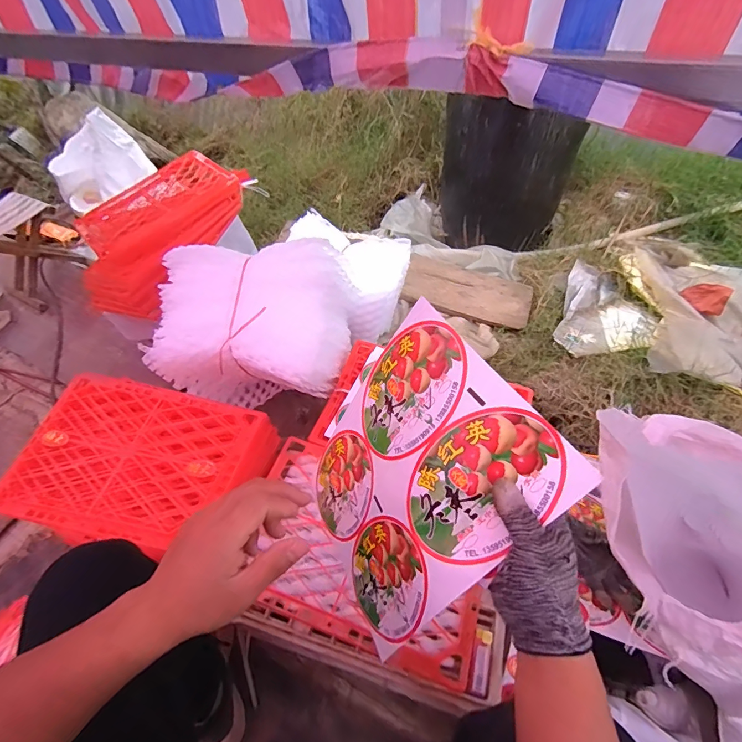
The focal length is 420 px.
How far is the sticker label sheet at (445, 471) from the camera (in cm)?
45.2
